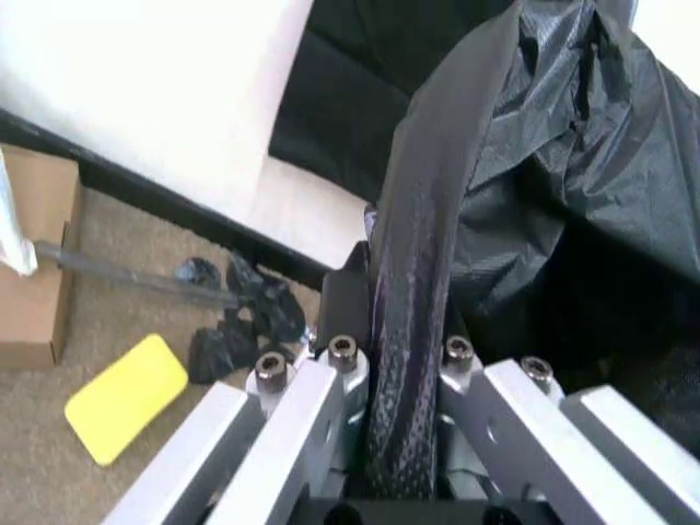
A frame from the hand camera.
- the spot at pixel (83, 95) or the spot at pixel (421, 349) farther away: spot at pixel (83, 95)
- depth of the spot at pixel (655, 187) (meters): 0.160
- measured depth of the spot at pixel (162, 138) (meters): 0.453
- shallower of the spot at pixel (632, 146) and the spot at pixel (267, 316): spot at pixel (632, 146)
